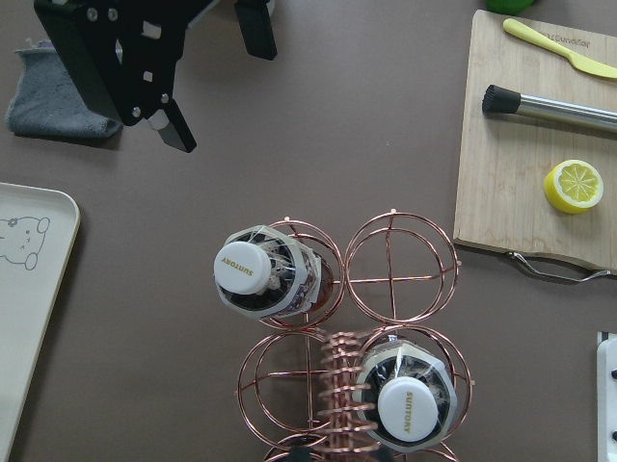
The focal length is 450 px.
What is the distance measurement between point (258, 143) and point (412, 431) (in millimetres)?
362

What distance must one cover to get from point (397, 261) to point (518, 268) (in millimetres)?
137

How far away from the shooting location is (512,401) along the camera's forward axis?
46.1 centimetres

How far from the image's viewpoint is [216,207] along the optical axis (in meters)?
0.509

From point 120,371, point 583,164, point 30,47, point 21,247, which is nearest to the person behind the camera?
point 120,371

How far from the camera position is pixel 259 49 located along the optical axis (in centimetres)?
34.5

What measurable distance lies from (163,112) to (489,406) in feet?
1.361

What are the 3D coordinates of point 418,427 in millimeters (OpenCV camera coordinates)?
(73, 129, 297)

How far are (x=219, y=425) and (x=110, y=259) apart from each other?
0.210 m

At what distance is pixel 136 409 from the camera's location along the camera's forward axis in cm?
44.0

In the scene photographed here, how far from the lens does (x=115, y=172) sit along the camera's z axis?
51.5 centimetres

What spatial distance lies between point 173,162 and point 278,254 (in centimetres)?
26.6

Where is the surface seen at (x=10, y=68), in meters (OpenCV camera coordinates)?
(-0.369, -0.204, 0.551)

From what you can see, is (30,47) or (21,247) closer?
(21,247)

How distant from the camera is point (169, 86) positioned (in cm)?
26.9

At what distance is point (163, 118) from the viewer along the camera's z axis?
0.276 meters

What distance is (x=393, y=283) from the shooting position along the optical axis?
1.615 feet

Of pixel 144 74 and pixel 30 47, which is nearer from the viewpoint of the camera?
pixel 144 74

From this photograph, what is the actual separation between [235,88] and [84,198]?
222 millimetres

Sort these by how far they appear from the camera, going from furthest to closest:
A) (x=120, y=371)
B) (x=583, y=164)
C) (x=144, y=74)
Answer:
1. (x=583, y=164)
2. (x=120, y=371)
3. (x=144, y=74)

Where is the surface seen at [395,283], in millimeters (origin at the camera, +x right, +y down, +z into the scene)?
(95, 55, 493)

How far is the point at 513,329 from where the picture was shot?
1.587 ft

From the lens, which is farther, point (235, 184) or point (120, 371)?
point (235, 184)
